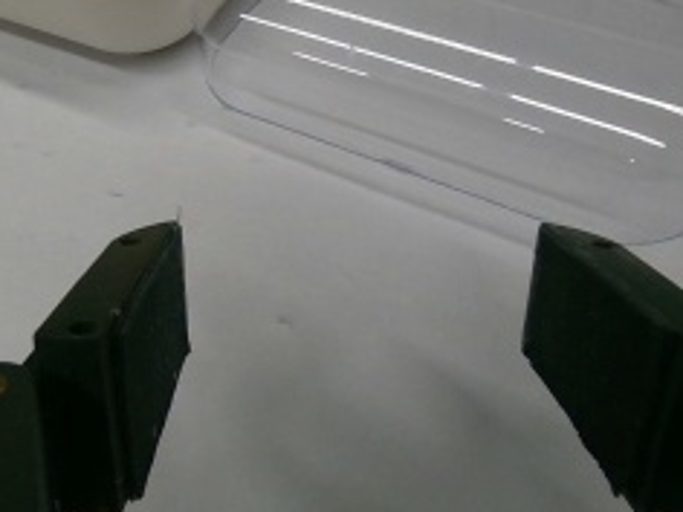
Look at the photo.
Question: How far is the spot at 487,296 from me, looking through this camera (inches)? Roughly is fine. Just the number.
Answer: 5

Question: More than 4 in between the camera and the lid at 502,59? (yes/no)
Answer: yes

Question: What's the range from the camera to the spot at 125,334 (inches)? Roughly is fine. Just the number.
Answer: 3

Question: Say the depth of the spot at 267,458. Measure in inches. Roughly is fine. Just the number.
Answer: 5

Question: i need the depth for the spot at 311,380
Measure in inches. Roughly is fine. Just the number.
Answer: 5

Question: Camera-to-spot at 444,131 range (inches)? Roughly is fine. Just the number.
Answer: 6

